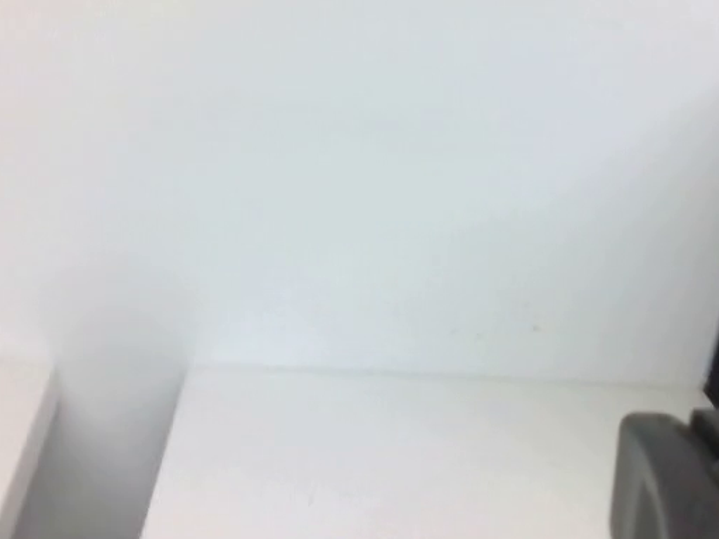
**Range to the spot at pixel (x=197, y=273)? Say it as you would aloud.**
Fifty-seven centimetres

**From this vantage point, how far off is the spot at pixel (x=463, y=376)? Say it as you would aloud.**
Sixty-three centimetres

**How far is the spot at pixel (x=670, y=268) from where the picture was taken? Say it as you would aloud.**
Sixty-one centimetres

**Please tell me the depth of the spot at pixel (x=235, y=435) as seen from the camera. Say it as you would aloud.**
Fifty-five centimetres

**Based on this photo, what's the distance between the spot at pixel (x=235, y=435) and the spot at pixel (x=465, y=462)? Say it as you would aloud.**
Fifteen centimetres

**At what distance from the camera does the spot at pixel (x=595, y=411) appear? Say it as you would aloud.**
Sixty-one centimetres

